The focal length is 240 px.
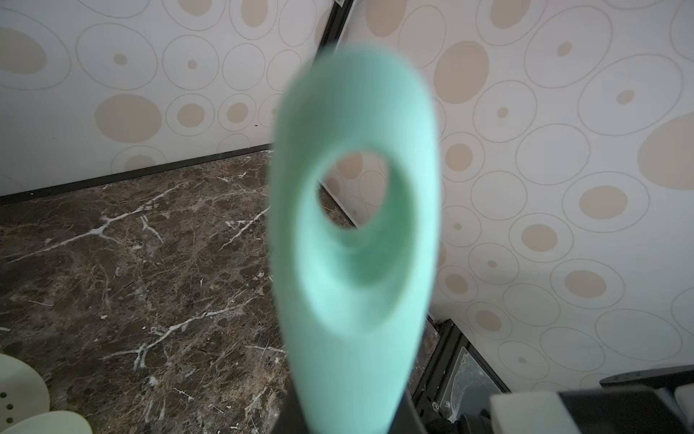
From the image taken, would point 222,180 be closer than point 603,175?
No

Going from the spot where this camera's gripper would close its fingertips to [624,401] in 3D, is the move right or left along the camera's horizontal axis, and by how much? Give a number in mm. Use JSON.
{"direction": "right", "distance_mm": 86}

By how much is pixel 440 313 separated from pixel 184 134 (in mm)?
813

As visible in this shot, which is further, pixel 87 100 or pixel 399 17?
pixel 399 17

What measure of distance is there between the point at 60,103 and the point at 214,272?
13.87 inches

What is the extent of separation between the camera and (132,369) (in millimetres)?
356

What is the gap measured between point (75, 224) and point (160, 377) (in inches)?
11.52

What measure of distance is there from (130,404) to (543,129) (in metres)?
0.772

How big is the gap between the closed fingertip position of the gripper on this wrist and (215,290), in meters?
0.451

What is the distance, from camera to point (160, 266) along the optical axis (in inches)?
17.52

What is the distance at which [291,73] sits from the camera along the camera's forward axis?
649 mm

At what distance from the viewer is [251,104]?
2.094 feet

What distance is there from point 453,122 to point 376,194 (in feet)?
0.895

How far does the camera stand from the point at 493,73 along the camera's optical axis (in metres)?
0.455

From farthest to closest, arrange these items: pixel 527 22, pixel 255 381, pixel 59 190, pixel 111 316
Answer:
pixel 59 190 → pixel 527 22 → pixel 111 316 → pixel 255 381

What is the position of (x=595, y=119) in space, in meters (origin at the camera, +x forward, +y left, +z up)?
(0.393, -0.409, 0.147)

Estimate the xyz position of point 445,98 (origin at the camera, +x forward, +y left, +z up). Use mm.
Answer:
(521, -218, 237)

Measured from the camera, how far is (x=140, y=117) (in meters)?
0.485

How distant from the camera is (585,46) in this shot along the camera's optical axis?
37.5cm

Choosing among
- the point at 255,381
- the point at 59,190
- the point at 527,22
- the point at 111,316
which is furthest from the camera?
the point at 59,190

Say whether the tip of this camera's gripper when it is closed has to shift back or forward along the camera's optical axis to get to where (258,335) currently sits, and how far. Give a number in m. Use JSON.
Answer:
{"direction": "forward", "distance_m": 0.360}

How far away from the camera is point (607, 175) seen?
407mm

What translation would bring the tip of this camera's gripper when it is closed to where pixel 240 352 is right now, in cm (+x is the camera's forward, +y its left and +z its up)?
(33.3, 18.3, -17.4)

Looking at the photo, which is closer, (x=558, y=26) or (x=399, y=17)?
(x=558, y=26)

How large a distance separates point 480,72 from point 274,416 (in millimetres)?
686

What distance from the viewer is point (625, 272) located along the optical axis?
17.01 inches

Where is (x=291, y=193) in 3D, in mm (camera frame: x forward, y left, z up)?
(53, 12, 5)
